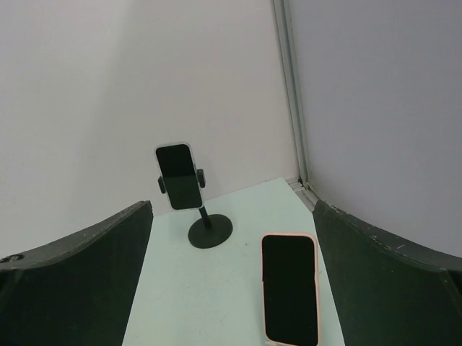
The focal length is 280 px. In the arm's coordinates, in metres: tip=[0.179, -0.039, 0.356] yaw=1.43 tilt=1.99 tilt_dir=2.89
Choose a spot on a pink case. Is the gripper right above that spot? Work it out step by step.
Pink case: pixel (316, 270)
Spot straight below the gripper: below the image
Error right in the image ≈ 0.054 m
Error up in the image ≈ 0.136 m
Image right, in the arm's axes = (cos(yaw), sin(yaw)) = (cos(1.43), sin(1.43)) = (0.140, 0.990)
Image up, in the arm's axes = (-sin(yaw), cos(yaw)) = (-0.990, 0.140)
Move = error right × image right + error up × image up = 0.054 × (0.140, 0.990) + 0.136 × (-0.990, 0.140) = (-0.127, 0.073) m
New position = tip + move = (0.179, -0.039) + (-0.127, 0.073) = (0.052, 0.034) m
Distance to move = √((-0.127)² + 0.073²) = 0.146 m
Lined up (within 0.02 m)? 0.146 ≥ 0.02, so no
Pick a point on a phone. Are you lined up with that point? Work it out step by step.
Phone: pixel (289, 255)
Spot straight below the gripper: below the image
Error right in the image ≈ 0.026 m
Error up in the image ≈ 0.152 m
Image right, in the arm's axes = (cos(yaw), sin(yaw)) = (cos(1.43), sin(1.43)) = (0.140, 0.990)
Image up, in the arm's axes = (-sin(yaw), cos(yaw)) = (-0.990, 0.140)
Move = error right × image right + error up × image up = 0.026 × (0.140, 0.990) + 0.152 × (-0.990, 0.140) = (-0.147, 0.047) m
New position = tip + move = (0.179, -0.039) + (-0.147, 0.047) = (0.032, 0.008) m
Distance to move = √((-0.147)² + 0.047²) = 0.154 m
Lined up (within 0.02 m)? 0.154 ≥ 0.02, so no
